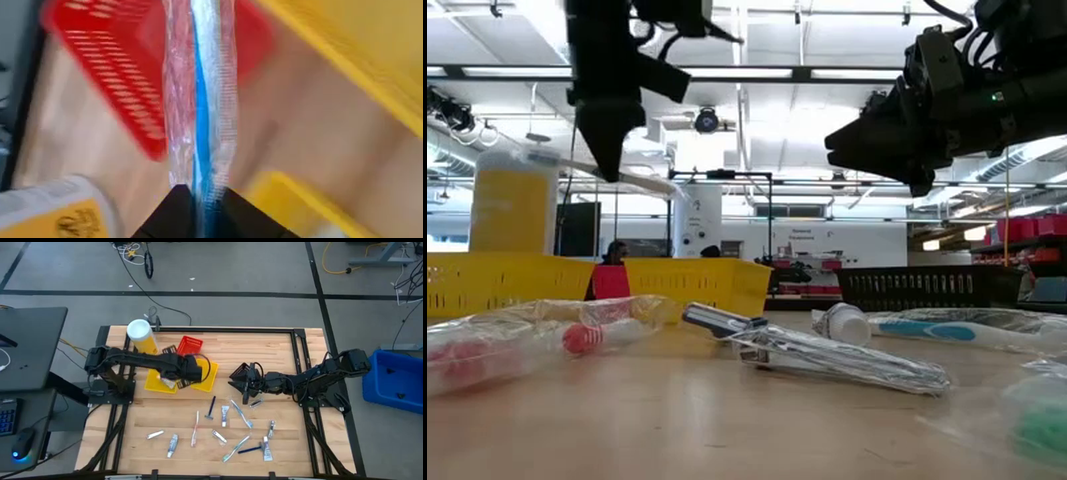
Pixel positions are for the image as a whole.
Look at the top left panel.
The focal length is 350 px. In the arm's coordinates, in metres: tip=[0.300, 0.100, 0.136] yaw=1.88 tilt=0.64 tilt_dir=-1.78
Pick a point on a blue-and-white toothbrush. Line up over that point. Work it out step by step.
Blue-and-white toothbrush: pixel (200, 76)
Going straight down, the gripper lands at: (284, 172)
Error right in the image ≈ 0.005 m (measured in the arm's xy plane; from this camera angle, the point appears left of the landing spot)
Error up in the image ≈ 0.038 m
Image right, in the arm's axes = (cos(yaw), sin(yaw)) = (cos(1.88), sin(1.88)) = (-0.304, 0.953)
Image up, in the arm's axes = (-sin(yaw), cos(yaw)) = (-0.953, -0.304)
Move = error right * image right + error up * image up = 0.005 * (-0.304, 0.953) + 0.038 * (-0.953, -0.304) = (-0.038, -0.007) m
New position = tip + move = (0.300, 0.100) + (-0.038, -0.007) = (0.262, 0.093) m
Distance to move = sqrt((-0.038)^2 + (-0.007)^2) = 0.039 m
Already lined up (within 0.02 m)? 0.039 >= 0.02, so no
